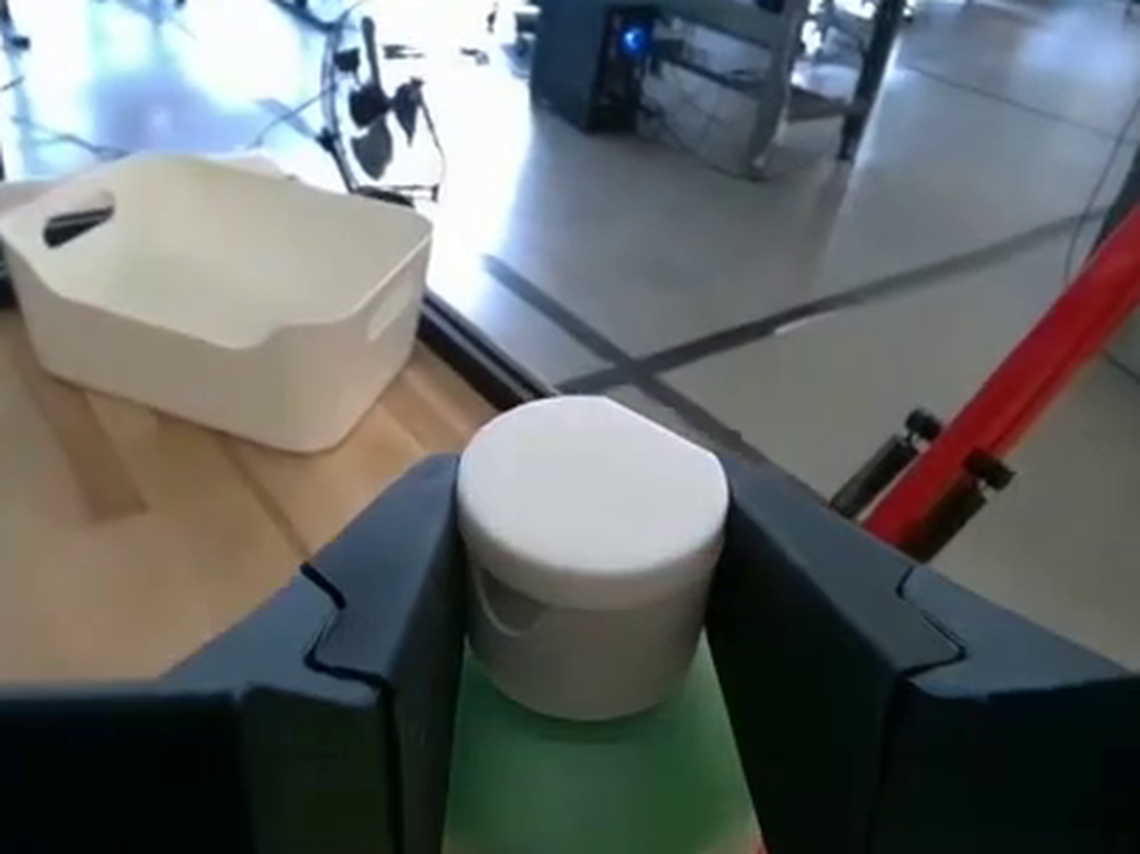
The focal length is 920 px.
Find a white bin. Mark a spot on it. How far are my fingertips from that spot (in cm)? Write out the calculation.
Where the fingertips would meet: at (600, 498), depth ≈ 10.9 cm
White bin: at (226, 307), depth ≈ 54.1 cm
Forward = object depth - fingertip depth = 54.1 - 10.9 = 43.2 cm
Right of the fingertips ≈ -18.0 cm
Down from the fingertips ≈ -3.9 cm
Distance = √(forward² + right² + down²) = √(43.2² + (-18.0)² + (-3.9)²) = 47.0 cm
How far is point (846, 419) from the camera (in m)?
2.039
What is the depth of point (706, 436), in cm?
192.3
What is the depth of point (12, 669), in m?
0.328
